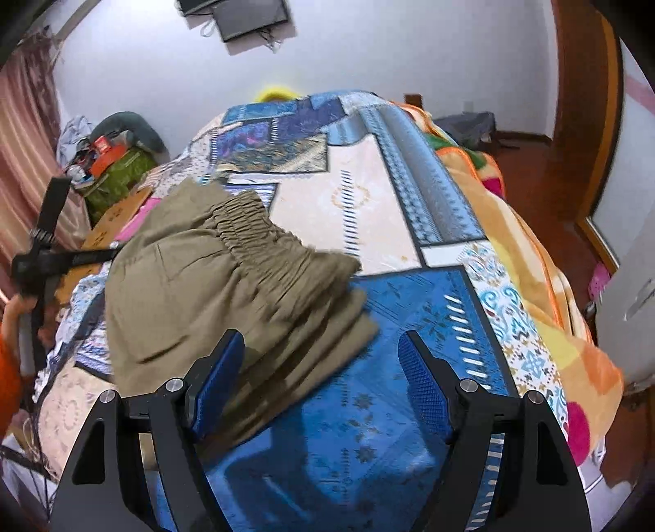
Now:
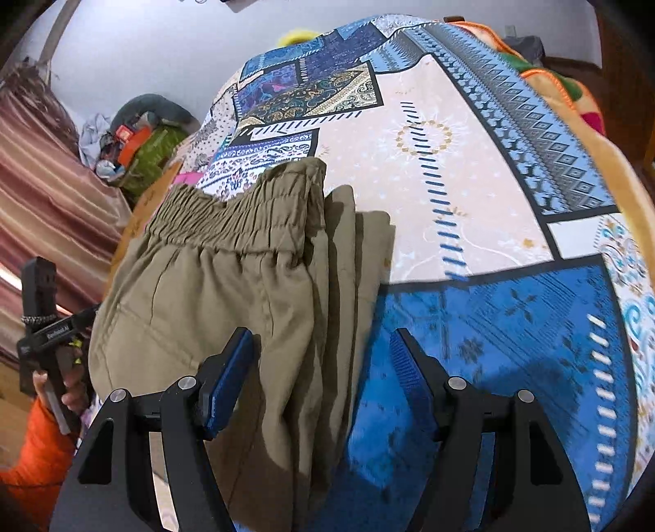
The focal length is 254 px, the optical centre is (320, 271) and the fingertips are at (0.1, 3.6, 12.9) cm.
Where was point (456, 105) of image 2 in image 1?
[379, 175]
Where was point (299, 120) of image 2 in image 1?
[266, 174]
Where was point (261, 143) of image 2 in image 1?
[235, 187]
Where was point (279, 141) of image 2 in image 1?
[249, 187]
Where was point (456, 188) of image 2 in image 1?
[363, 229]
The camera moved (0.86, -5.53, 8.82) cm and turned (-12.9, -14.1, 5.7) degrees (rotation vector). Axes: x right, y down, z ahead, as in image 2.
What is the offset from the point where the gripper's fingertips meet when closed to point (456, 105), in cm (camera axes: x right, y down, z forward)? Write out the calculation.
Same point in image 1: (379, 175)
Lens distortion: too large to triangulate
Estimated depth: about 18.3 cm
Right of the camera: about 13.4 cm
Down from the camera: about -16.3 cm
From the fingertips = (right, down, depth) - fingertips = (13.4, -16.3, 18.3) - (0.1, 3.6, 12.9) = (13.3, -19.9, 5.4) cm
Would closing now pinch that exact spot? no
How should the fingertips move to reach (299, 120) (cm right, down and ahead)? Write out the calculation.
Same point in image 1: (266, 174)
Lens distortion: too large to triangulate
Estimated depth: about 26.2 cm
Right of the camera: about -2.5 cm
Down from the camera: about -17.9 cm
From the fingertips = (right, down, depth) - fingertips = (-2.5, -17.9, 26.2) - (0.1, 3.6, 12.9) = (-2.6, -21.5, 13.3) cm
Would closing now pinch that exact spot? no
